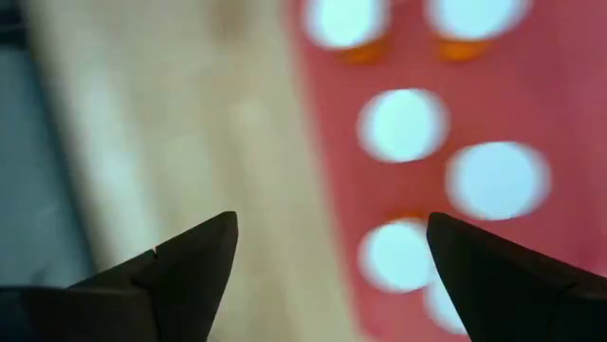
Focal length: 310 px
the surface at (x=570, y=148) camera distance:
213 mm.
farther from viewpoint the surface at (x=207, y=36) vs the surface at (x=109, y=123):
The surface at (x=109, y=123).
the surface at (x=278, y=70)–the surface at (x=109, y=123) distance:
221 mm.
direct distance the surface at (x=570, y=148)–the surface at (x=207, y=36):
322 mm.
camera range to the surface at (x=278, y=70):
282 mm.
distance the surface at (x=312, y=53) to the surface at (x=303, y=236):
164 mm.
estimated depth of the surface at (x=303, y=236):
284 mm.
